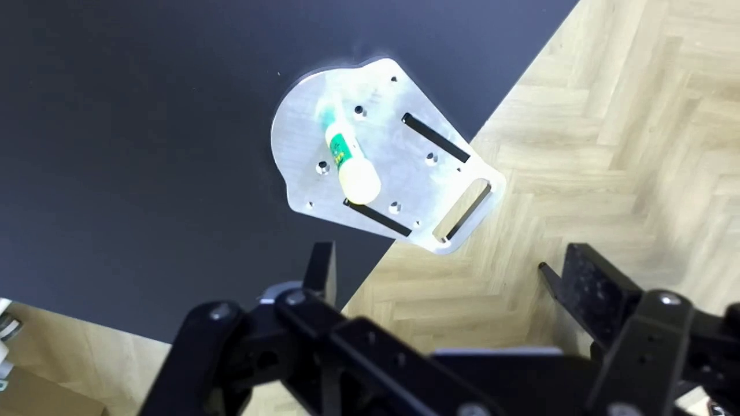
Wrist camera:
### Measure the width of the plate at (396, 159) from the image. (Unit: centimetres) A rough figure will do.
roughly 18 centimetres

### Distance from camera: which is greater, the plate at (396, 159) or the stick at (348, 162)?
the plate

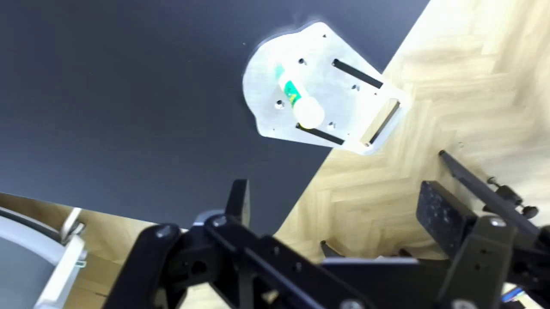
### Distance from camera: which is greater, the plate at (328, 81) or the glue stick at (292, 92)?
the plate

